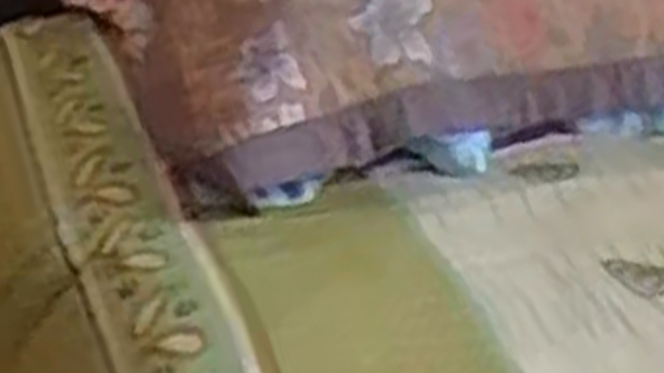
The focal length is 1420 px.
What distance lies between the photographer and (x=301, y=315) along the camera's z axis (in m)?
0.81

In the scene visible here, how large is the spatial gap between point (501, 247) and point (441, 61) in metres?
0.14

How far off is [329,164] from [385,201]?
0.07 metres

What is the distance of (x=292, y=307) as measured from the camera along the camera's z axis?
815mm

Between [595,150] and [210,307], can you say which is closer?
[210,307]

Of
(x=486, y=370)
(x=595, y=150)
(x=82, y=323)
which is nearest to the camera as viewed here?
(x=486, y=370)

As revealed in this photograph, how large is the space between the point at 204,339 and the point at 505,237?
213 mm

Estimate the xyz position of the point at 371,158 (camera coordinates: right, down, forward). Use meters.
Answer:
(0.027, -0.019, 0.967)

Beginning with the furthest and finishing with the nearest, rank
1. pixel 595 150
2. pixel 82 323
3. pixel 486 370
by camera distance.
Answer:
pixel 595 150 → pixel 82 323 → pixel 486 370

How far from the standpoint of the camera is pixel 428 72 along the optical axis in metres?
0.97

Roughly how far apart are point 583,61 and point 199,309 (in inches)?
13.14

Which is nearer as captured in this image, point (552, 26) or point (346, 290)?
point (346, 290)

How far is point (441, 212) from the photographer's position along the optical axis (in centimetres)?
93.9

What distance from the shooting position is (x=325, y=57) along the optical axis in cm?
94.9

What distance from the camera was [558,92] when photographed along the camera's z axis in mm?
994

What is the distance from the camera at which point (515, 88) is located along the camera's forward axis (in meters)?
0.98

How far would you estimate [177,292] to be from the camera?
863mm

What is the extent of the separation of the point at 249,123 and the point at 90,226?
0.491 ft

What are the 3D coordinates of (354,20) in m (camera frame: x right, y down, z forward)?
(0.015, -0.111, 0.946)

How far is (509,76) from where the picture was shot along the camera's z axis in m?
0.97

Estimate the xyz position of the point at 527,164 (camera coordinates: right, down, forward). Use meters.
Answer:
(0.140, -0.016, 1.016)

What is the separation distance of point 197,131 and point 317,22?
0.12 m
